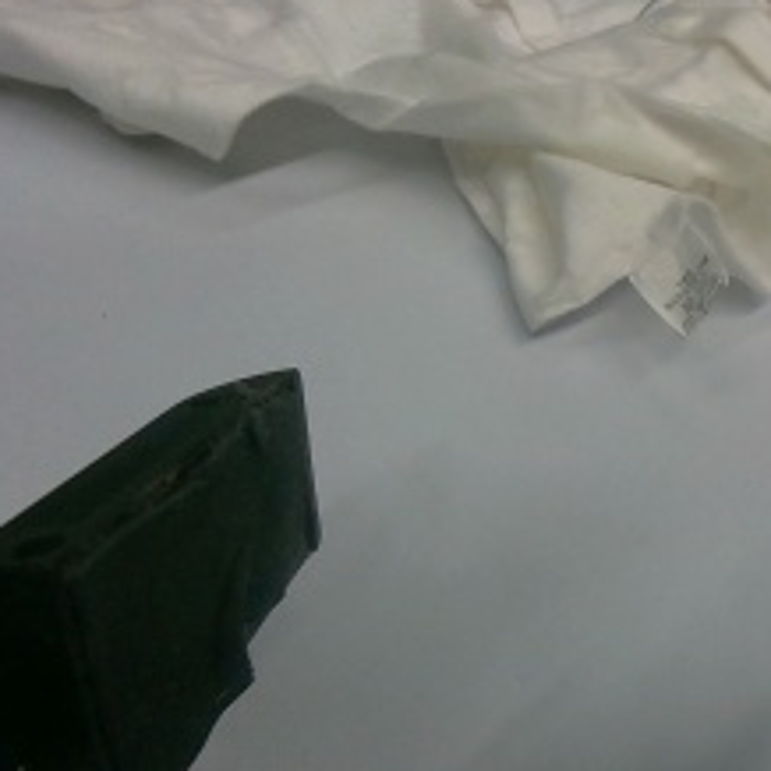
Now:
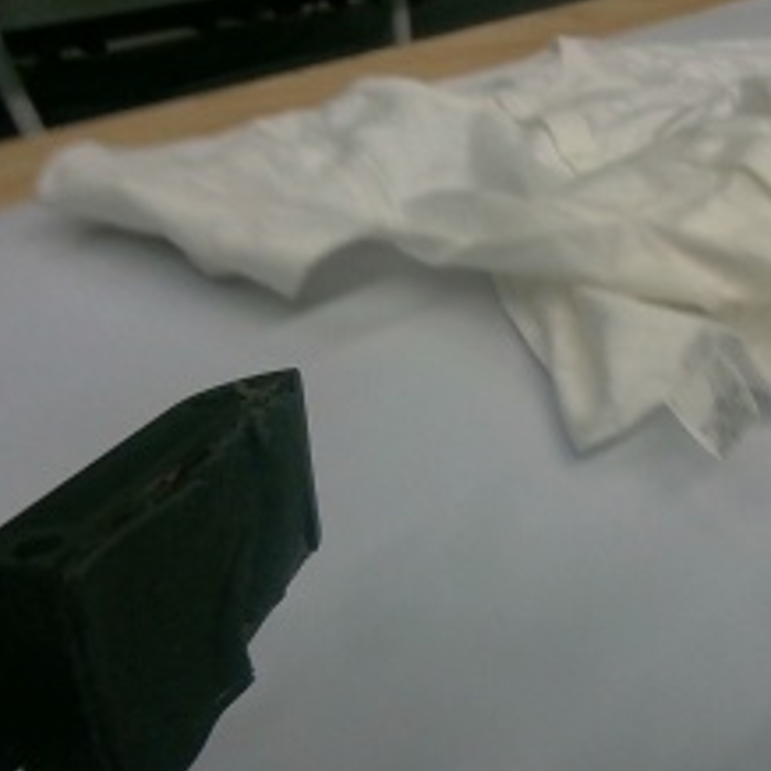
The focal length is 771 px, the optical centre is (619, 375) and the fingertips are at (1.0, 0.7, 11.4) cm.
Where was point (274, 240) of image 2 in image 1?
[194, 93]
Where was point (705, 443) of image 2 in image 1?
[670, 320]
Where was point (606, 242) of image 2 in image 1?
[569, 102]
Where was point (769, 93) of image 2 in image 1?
out of view
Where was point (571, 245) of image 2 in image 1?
[530, 104]
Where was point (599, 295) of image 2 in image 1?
[559, 161]
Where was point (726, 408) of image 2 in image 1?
[694, 281]
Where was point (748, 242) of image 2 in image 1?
[725, 114]
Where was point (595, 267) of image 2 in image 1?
[557, 130]
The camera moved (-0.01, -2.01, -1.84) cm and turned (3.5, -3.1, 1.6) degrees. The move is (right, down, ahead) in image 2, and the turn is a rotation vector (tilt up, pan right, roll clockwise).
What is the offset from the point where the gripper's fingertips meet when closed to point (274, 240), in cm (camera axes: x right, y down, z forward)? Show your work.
Match in image 1: (194, 93)
Lens distortion: small
With the camera's turn undone = (194, 93) rotated by (-3.5, 3.1, -1.6) degrees = (248, 163)
Shift in y = 163 - 240 = -77 px
Pixels from centre = 163 - 375 = -212 px
Depth = (focal length * move down - pixels from centre * move ahead) / shift = (771 * (-2.01) - (-212) * (-1.84)) / (-77) = (-1549.71 - 390.08) / (-77) = -1939.79 / (-77) = 25.2 cm
Right of the camera: about -11.4 cm
Down from the camera: about -4.5 cm
Offset = (right, down, depth) - fingertips = (-11.4, -4.5, 25.2) - (1.0, 0.7, 11.4) = (-12.4, -5.2, 13.8) cm
Is that point where the fingertips would close? no
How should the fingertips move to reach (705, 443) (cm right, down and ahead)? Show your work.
Match in image 1: (670, 320)
Lens distortion: small
With the camera's turn undone = (670, 320) rotated by (-3.5, 3.1, -1.6) degrees = (711, 365)
Shift in y = 365 - 443 = -78 px
Pixels from centre = 365 - 375 = -10 px
Depth = (focal length * move down - pixels from centre * move ahead) / shift = (771 * (-2.01) - (-10) * (-1.84)) / (-78) = (-1549.71 - 18.4) / (-78) = -1568.11 / (-78) = 20.1 cm
Right of the camera = (x - centre x) * depth / focal length = (705 - 619) * 20.1 / 771 = 2.2 cm
Down from the camera = (y - centre y) * depth / focal length = (443 - 375) * 20.1 / 771 = 1.8 cm
Offset = (right, down, depth) - fingertips = (2.2, 1.8, 20.1) - (1.0, 0.7, 11.4) = (1.2, 1.1, 8.7) cm
Is that point where the fingertips would close? no
